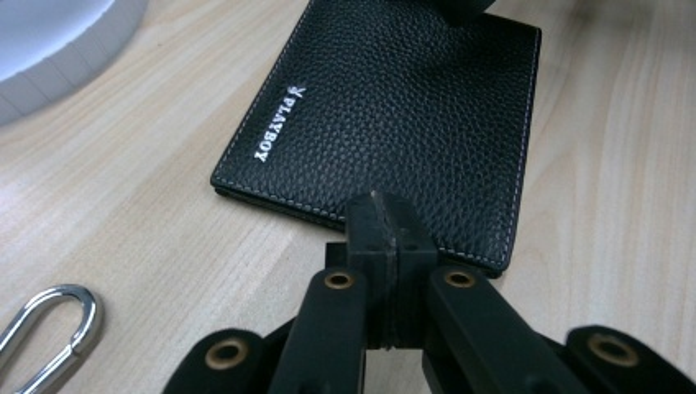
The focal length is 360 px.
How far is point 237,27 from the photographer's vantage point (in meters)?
0.170

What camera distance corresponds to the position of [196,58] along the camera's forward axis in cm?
15.8

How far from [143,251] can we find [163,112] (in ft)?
0.194

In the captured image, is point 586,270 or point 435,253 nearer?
point 435,253

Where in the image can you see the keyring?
[50,329]

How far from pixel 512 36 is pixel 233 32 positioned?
0.126m

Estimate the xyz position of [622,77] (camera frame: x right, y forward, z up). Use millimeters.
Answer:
(128, 165, 56)

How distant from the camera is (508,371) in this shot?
0.155 ft

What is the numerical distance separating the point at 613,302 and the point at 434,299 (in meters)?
0.084

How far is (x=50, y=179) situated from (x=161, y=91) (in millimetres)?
52

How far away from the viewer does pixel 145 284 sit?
0.355ft

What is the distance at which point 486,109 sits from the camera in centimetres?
13.4

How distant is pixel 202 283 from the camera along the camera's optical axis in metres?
0.109

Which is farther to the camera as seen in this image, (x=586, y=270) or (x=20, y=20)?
(x=20, y=20)

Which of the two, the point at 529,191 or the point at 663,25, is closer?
the point at 529,191

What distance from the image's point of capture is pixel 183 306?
0.347 feet

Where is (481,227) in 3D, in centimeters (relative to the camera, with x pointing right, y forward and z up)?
(4.2, 11.2, -0.9)

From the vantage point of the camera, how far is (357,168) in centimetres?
12.0
